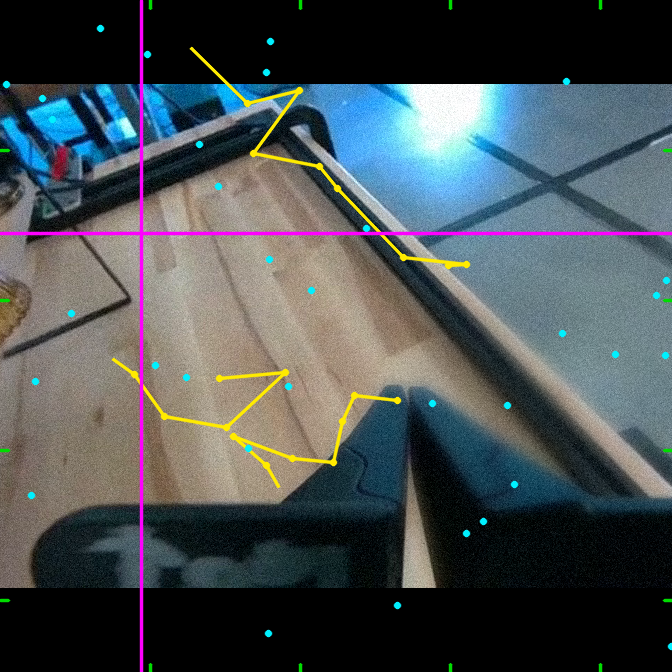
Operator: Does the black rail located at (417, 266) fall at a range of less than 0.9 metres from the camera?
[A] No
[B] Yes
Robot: [B]
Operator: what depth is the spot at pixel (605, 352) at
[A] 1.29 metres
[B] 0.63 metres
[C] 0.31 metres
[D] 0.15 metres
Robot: [A]
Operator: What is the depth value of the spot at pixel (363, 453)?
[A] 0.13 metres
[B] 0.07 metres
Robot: [B]
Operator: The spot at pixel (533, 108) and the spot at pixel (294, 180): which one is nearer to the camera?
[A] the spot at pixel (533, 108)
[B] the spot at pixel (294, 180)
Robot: [B]
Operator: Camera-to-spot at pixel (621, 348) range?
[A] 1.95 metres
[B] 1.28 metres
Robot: [B]
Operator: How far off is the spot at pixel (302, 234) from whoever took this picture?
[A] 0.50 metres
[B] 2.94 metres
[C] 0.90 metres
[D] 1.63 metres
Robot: [A]
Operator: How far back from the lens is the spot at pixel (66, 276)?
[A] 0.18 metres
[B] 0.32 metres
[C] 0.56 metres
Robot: [C]
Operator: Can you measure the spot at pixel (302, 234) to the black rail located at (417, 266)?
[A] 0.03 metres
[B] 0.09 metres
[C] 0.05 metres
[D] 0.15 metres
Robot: [D]
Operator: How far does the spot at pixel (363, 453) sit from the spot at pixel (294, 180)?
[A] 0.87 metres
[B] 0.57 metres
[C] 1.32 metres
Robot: [B]
